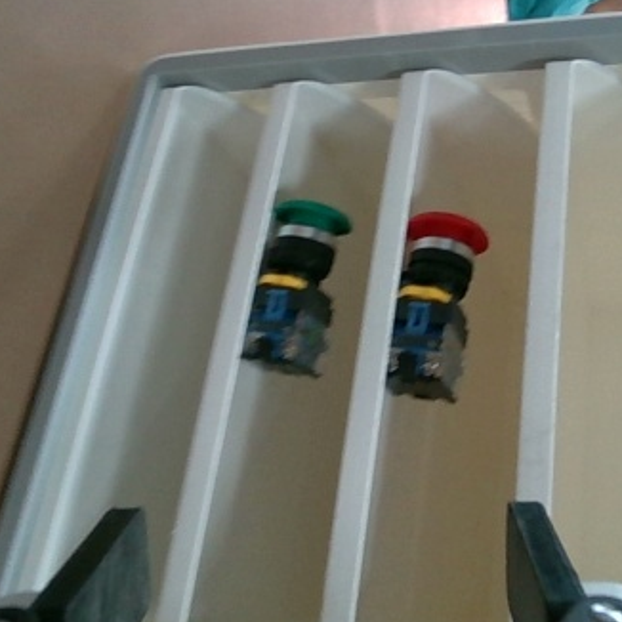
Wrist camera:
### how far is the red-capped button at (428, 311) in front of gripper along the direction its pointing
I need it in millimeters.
about 140 millimeters

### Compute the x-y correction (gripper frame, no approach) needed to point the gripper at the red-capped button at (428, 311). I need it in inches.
right 1.2 inches, up 1.0 inches

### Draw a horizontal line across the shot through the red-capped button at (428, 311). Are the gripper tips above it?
no

